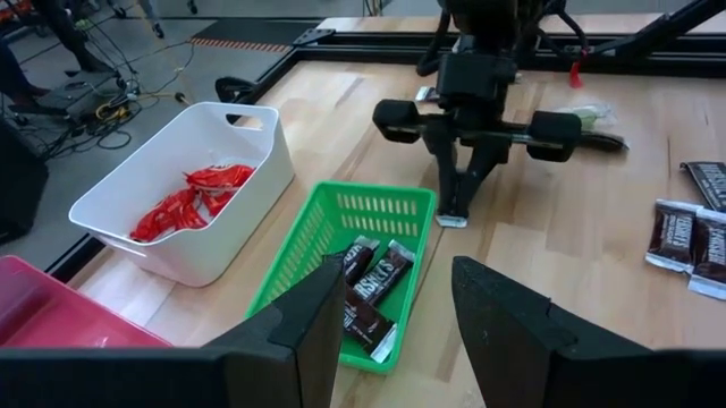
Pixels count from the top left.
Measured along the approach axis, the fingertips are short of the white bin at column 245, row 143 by 36 centimetres.
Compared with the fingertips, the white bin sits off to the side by 16 centimetres to the left.
